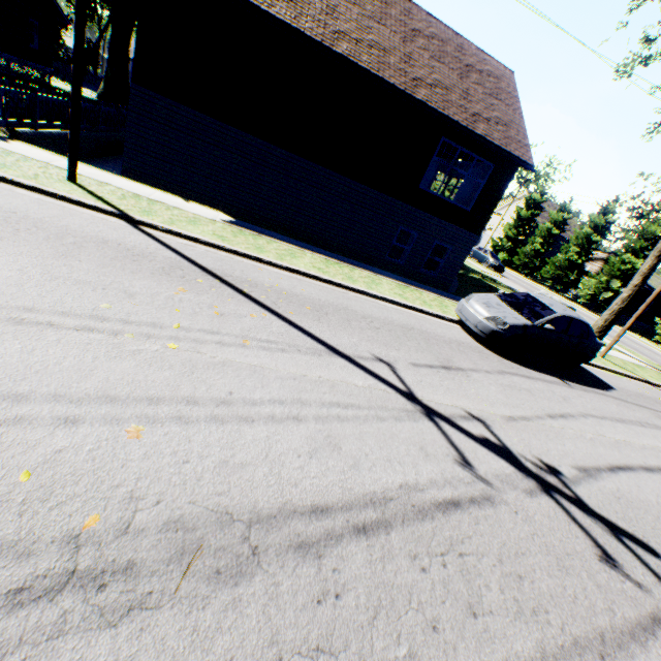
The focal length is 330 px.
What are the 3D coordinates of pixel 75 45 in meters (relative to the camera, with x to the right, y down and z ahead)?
(-4.98, -5.56, 6.46)

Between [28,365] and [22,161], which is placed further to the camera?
[22,161]

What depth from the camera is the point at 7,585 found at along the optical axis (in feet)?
5.82

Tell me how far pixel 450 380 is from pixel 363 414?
109 inches

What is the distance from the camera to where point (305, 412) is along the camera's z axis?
3.90m

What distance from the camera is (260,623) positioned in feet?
6.70

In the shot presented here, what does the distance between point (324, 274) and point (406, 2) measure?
15015 mm

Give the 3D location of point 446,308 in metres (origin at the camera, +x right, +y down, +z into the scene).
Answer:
(3.87, -0.74, 11.01)

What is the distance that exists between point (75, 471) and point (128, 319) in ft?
7.31

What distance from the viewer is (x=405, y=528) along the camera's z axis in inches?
120

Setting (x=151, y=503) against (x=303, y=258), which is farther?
(x=303, y=258)

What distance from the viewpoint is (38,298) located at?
385cm

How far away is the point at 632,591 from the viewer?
3.47 meters

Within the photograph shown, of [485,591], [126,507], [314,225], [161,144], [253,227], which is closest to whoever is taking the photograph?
[126,507]

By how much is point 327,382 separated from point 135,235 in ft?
16.5

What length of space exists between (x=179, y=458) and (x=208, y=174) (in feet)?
41.3

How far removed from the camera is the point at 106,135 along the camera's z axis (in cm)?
1555

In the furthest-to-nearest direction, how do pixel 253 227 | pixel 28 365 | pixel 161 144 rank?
pixel 161 144 > pixel 253 227 > pixel 28 365

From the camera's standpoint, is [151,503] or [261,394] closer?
[151,503]

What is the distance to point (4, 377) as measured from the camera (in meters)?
2.82

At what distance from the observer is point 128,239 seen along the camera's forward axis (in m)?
6.31

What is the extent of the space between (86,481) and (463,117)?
16463mm

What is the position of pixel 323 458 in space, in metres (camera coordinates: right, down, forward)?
(-0.07, 1.31, 3.40)
